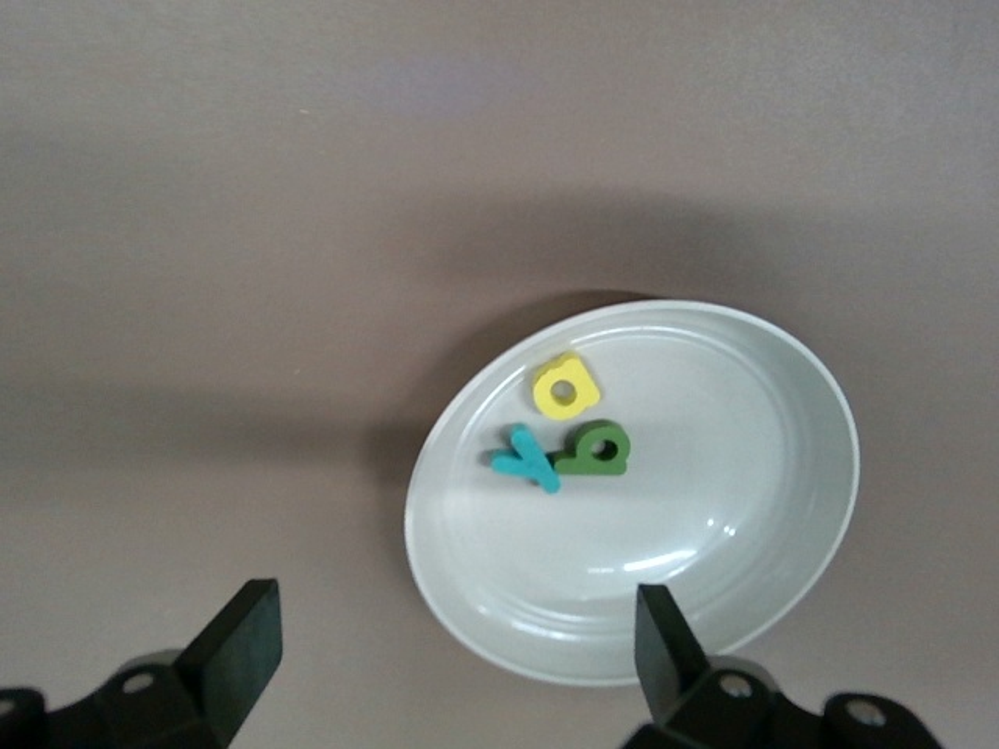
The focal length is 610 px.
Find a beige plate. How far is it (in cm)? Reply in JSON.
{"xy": [718, 517], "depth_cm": 28.7}
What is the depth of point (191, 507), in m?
0.26
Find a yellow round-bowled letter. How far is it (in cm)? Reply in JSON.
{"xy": [562, 387], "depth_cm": 25.1}
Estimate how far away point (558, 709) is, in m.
0.34
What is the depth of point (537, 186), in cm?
22.5
